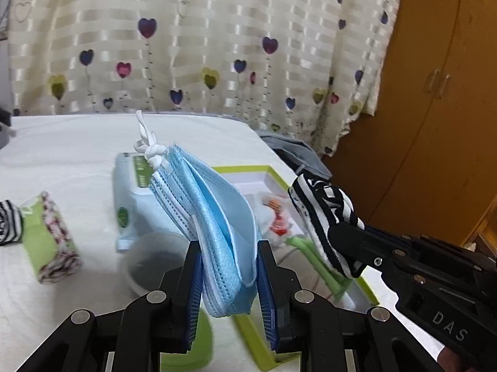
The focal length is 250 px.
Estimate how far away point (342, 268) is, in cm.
14.1
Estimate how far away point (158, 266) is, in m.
0.198
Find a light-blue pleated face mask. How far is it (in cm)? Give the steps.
Pixel: (206, 207)
Edges: (173, 221), (238, 190)
Apparent span = sqrt((238 - 173)^2 + (221 - 190)^2) = 72 px
Actual span: about 3.5 cm
Distance from the camera = focal length * actual span / apparent span = 250 * 3.5 / 72 = 12.2 cm
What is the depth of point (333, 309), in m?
0.069
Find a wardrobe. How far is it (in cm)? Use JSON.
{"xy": [417, 168], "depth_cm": 76.4}
